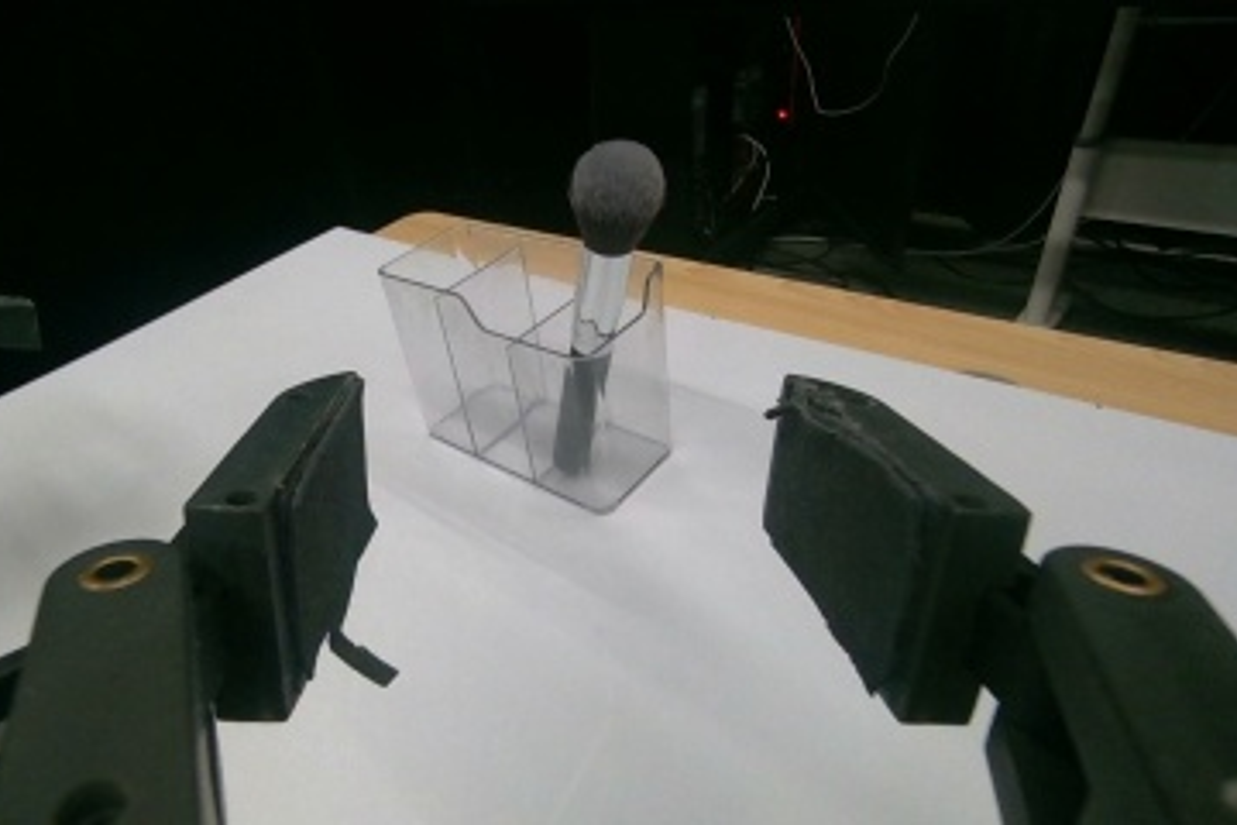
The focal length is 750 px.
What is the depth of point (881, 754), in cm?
23.6
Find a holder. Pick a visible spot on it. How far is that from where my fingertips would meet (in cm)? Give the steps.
Where the fingertips would meet: at (569, 456), depth ≈ 11.2 cm
Holder: at (554, 414), depth ≈ 32.3 cm
Forward = object depth − fingertip depth = 32.3 − 11.2 = 21.1 cm
Right of the fingertips ≈ 1.0 cm
Down from the fingertips ≈ -0.6 cm
Straight-line distance = √(forward² + right² + down²) = √(21.1² + 1.0² + (-0.6)²) = 21.1 cm
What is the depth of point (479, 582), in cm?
32.4
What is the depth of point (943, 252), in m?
1.81
